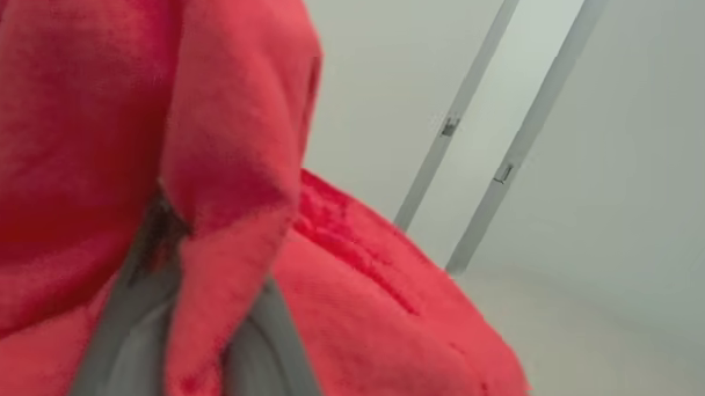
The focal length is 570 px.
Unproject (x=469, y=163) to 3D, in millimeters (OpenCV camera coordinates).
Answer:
(208, -65, 1148)

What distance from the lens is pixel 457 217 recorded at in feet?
3.788

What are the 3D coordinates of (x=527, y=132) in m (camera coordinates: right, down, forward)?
(0.287, -0.114, 1.068)

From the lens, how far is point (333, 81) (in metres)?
0.834

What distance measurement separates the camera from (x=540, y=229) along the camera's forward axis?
102.8cm

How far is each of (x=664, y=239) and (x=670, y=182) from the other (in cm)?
7.8

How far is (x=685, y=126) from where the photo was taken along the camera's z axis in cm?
89.2

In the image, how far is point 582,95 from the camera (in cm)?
100.1

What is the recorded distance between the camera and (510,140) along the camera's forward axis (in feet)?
3.628

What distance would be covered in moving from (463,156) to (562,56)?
0.796 ft

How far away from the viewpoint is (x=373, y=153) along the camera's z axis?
1031 mm

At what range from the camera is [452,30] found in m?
1.033

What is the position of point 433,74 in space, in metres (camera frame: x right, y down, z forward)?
(0.136, -0.218, 1.058)

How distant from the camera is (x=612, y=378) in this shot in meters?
0.572
